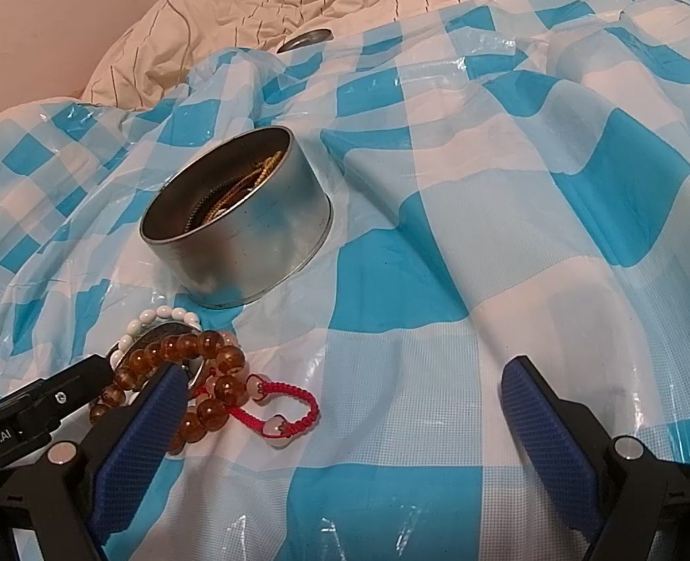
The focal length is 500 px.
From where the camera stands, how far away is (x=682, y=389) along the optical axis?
0.07 metres

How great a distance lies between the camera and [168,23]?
552 millimetres

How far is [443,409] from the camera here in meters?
0.10

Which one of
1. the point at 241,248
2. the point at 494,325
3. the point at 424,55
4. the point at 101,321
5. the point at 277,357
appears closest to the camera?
the point at 494,325

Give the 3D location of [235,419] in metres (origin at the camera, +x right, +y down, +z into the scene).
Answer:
(-0.033, 0.042, 0.119)

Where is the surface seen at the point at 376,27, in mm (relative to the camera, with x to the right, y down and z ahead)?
(36, -286, 412)

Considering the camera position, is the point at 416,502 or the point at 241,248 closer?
the point at 416,502

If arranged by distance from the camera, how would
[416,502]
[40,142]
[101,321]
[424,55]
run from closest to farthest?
[416,502]
[101,321]
[424,55]
[40,142]

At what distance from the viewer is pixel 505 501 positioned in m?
0.08

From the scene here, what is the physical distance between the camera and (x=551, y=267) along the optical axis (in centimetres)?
9.9

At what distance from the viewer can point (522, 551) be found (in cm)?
6.7

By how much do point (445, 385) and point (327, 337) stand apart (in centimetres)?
3.9

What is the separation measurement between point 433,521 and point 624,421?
1.84 inches

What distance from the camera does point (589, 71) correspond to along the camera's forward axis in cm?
13.4

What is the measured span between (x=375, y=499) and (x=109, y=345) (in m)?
0.14

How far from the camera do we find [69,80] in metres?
0.61

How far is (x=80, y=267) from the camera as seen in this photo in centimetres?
22.6

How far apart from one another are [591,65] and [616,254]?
9.6 cm

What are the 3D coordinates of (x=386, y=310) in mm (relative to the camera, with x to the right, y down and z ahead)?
(13, 9, 127)

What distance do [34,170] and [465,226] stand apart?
0.40 metres

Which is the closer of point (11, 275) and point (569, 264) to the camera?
point (569, 264)

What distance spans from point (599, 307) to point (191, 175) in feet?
0.60

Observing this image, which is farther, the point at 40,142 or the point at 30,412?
the point at 40,142
